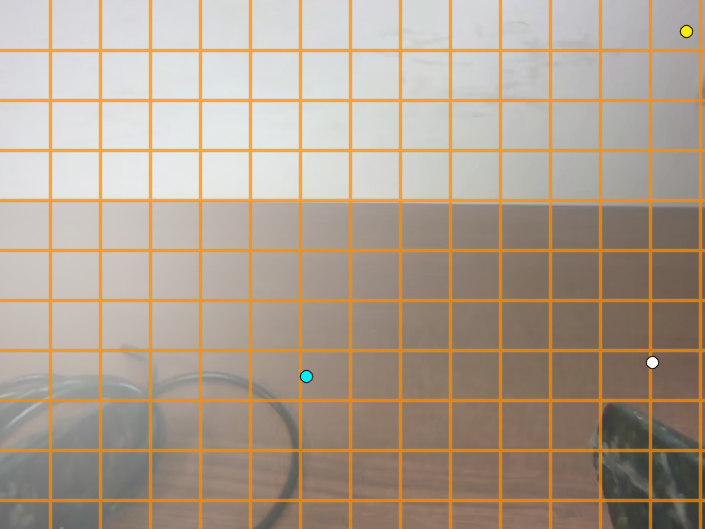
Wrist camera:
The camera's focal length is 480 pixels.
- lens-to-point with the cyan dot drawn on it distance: 35.7cm
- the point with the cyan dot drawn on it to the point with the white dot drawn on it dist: 26.2cm
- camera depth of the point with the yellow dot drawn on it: 50.8cm
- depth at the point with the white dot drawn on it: 35.5cm
